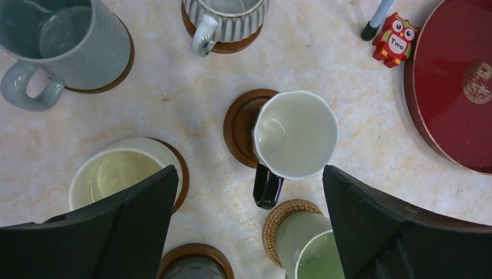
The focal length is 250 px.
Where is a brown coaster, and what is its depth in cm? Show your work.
Pixel: (241, 115)
Endpoints: (236, 158), (255, 89)
Size in the image = √((255 - 236)² + (158 - 89)²) = 72 px
Physical size ≈ 9.6 cm
Depth = focal length × physical size / size in the image = 250 × 9.6 / 72 = 33.3 cm
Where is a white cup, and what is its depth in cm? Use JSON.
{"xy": [122, 174], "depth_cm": 30.6}
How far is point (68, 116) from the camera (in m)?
0.306
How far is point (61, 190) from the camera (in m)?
0.304
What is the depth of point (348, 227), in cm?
11.1
